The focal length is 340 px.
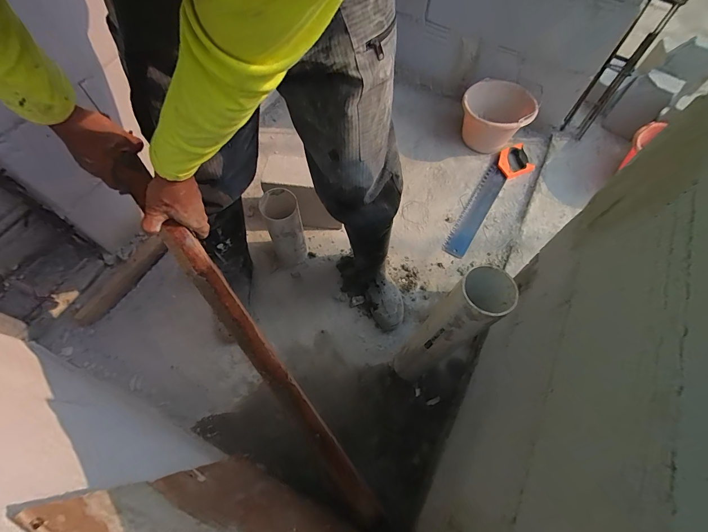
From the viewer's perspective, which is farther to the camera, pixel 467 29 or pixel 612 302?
pixel 467 29

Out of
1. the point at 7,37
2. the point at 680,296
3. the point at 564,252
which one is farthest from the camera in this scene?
the point at 564,252

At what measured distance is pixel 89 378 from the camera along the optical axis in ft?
2.701

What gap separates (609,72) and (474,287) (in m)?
1.342

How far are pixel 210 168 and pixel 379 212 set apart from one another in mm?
312

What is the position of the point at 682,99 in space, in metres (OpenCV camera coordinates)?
(1.211, -0.612, 1.255)

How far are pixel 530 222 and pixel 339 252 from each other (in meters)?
0.666

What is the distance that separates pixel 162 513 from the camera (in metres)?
0.328

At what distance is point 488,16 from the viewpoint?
3.980ft

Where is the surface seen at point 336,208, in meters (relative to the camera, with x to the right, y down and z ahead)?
(-0.031, -0.105, 0.622)

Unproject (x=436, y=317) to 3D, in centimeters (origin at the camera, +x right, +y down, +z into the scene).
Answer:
(13.6, 8.5, 56.4)

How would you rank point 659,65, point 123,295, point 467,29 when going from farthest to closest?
point 659,65 → point 467,29 → point 123,295

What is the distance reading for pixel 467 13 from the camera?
1232 millimetres

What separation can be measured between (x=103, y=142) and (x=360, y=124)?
367 mm

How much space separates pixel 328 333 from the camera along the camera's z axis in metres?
0.949

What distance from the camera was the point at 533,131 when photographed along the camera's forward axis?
1.458 metres

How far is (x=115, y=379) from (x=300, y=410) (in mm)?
542

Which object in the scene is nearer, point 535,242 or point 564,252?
point 564,252

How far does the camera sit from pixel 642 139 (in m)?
1.192

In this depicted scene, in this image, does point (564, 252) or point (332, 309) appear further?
point (332, 309)

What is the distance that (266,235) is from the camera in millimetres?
1083

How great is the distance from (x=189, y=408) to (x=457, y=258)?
33.97 inches

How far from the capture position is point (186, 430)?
2.629 ft
